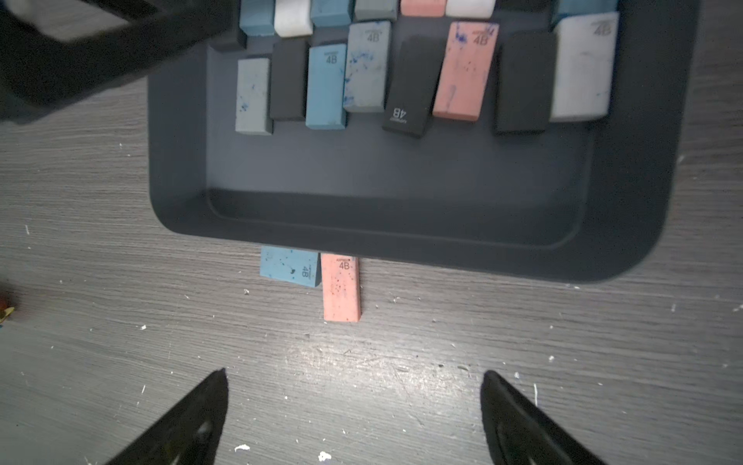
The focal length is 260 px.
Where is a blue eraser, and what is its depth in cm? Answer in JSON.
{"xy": [290, 267], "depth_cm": 18.0}
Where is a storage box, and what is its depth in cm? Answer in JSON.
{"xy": [401, 237], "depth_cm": 16.5}
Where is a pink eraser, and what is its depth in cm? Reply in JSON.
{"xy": [341, 288], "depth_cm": 17.2}
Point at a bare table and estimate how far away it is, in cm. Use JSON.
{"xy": [120, 342], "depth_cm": 24.5}
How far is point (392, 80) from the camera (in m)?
0.151
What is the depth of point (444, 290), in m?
0.165
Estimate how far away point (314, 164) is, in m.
0.180
